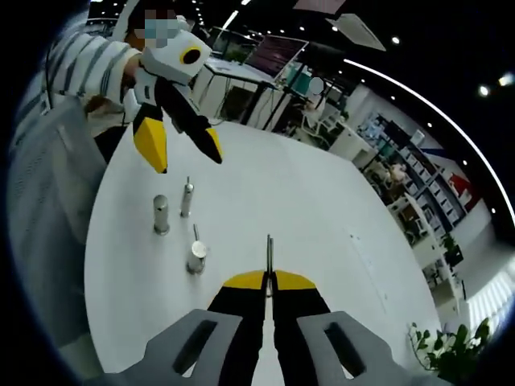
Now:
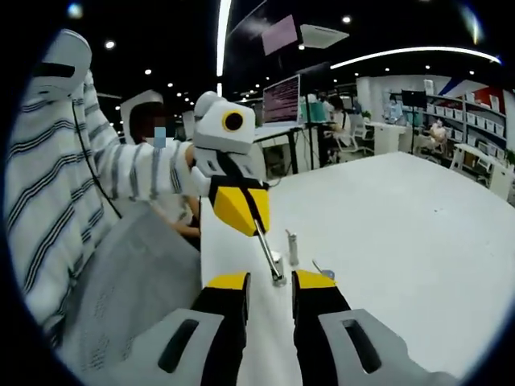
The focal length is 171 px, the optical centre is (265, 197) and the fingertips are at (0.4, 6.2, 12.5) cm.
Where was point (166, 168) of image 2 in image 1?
[103, 67]
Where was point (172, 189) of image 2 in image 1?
[98, 90]
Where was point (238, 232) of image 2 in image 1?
[148, 165]
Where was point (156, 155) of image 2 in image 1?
[100, 51]
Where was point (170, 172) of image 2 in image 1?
[105, 72]
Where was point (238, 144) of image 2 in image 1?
[184, 76]
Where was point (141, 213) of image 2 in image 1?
[67, 108]
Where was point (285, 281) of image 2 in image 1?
[167, 230]
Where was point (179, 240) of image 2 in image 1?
[92, 145]
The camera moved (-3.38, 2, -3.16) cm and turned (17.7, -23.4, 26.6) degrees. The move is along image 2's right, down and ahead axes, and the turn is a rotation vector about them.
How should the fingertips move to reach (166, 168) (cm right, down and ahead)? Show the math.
In image 1: (103, 67)
Lens distortion: too large to triangulate
Estimated depth ~ 25.4 cm
Right of the camera ~ -16.8 cm
Down from the camera ~ -4.9 cm
From the fingertips = (right, down, depth) - fingertips = (-16.8, -4.9, 25.4) - (0.4, 6.2, 12.5) = (-17.2, -11.1, 12.9) cm
Would the fingertips close on that exact spot? no
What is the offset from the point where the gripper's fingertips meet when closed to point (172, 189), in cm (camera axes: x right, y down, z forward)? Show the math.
In image 1: (98, 90)
Lens distortion: too large to triangulate
Estimated depth ~ 26.7 cm
Right of the camera ~ -16.2 cm
Down from the camera ~ -1.4 cm
From the fingertips = (right, down, depth) - fingertips = (-16.2, -1.4, 26.7) - (0.4, 6.2, 12.5) = (-16.6, -7.6, 14.2) cm
Would the fingertips close on that exact spot? no
